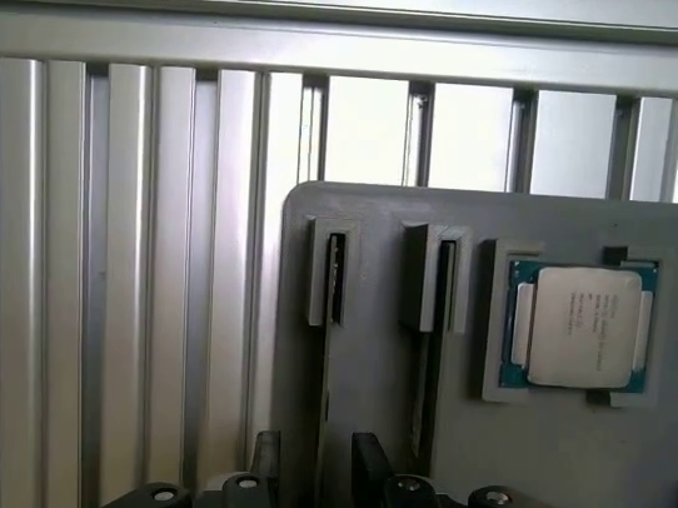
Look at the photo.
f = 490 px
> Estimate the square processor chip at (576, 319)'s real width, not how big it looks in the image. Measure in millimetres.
51 mm
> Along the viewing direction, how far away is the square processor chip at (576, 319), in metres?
0.171 m
